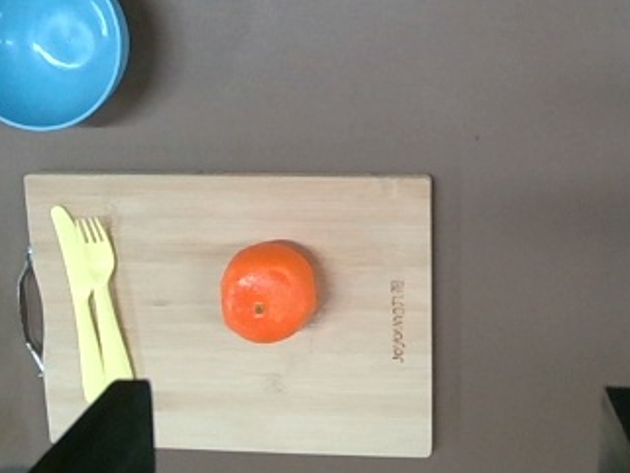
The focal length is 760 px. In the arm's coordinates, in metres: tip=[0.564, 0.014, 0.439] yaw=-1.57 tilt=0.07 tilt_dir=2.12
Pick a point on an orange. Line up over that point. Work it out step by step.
Orange: at (269, 275)
Spot straight below the gripper: (447, 150)
Offset right in the picture ≈ -0.130 m
Offset up in the picture ≈ -0.084 m
Picture right, in the arm's axes = (cos(yaw), sin(yaw)) = (cos(-1.57), sin(-1.57)) = (0.001, -1.000)
Picture up, in the arm's axes = (-sin(yaw), cos(yaw)) = (1.000, 0.001)
Move = offset right × picture right + offset up × picture up = -0.130 × (0.001, -1.000) + (-0.084) × (1.000, 0.001) = (-0.084, 0.130) m
Goal = tip + move = (0.564, 0.014) + (-0.084, 0.130) = (0.480, 0.144) m
Distance to move = √((-0.084)² + 0.130²) = 0.155 m
Lined up before the move (within 0.02 m)? 0.155 ≥ 0.02, so no
